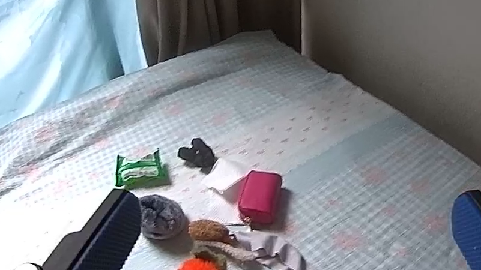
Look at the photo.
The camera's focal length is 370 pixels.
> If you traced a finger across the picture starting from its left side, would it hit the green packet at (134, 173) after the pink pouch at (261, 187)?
No.
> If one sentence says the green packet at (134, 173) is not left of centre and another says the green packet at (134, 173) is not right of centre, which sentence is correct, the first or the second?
The second.
